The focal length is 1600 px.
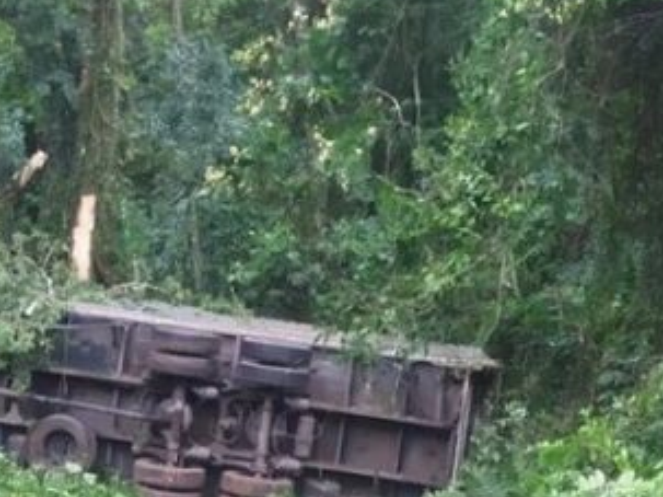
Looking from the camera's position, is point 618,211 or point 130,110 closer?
point 618,211

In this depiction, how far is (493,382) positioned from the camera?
14.7m

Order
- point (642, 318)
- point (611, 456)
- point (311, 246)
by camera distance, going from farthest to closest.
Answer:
1. point (311, 246)
2. point (642, 318)
3. point (611, 456)

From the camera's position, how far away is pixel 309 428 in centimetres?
1467

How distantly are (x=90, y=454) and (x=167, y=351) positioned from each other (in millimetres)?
1294

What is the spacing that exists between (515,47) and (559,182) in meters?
1.30

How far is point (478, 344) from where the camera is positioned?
14.9 m

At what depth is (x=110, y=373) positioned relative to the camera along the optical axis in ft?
50.0

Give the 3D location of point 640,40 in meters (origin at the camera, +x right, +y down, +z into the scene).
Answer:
(2.46, -1.67, 13.15)

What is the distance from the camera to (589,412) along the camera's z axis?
12.3 m

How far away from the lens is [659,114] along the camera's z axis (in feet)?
44.0

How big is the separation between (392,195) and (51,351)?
4.22 meters

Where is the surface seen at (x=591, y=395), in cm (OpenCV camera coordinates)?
(216, 122, 1366)

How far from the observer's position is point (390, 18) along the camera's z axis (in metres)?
26.7

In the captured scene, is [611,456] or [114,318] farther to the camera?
[114,318]

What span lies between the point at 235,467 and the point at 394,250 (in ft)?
13.4

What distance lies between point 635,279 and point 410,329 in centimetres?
196

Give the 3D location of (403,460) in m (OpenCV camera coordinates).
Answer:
(0.65, 1.92, 14.62)

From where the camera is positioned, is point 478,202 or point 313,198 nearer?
point 478,202

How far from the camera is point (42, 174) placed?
24200 millimetres

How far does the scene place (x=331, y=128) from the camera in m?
22.0

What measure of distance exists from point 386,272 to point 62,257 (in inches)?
143

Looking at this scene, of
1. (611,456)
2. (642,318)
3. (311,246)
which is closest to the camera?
(611,456)
